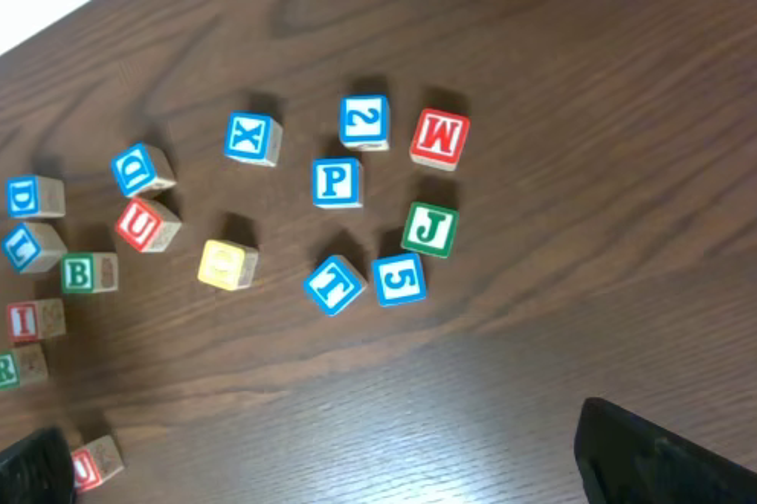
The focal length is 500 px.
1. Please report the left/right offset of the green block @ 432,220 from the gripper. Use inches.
That's 3.0 inches to the right.
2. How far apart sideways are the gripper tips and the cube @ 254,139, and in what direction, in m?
0.039 metres to the left, more or less.
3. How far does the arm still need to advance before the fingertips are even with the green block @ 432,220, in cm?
22.7 centimetres.
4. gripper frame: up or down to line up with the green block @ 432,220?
In the gripper's own frame, pointing straight at the green block @ 432,220 requires the gripper to move down.
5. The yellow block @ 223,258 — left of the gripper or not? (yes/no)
Yes
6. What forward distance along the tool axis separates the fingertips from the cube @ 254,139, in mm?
About 274 millimetres, forward only.
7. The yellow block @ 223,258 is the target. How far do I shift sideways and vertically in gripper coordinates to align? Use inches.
It's 2.4 inches to the left and 2.6 inches down in the gripper's frame.
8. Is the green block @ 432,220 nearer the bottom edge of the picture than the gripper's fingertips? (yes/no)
No.
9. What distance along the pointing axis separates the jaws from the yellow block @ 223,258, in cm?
24.9 centimetres in the pointing direction.
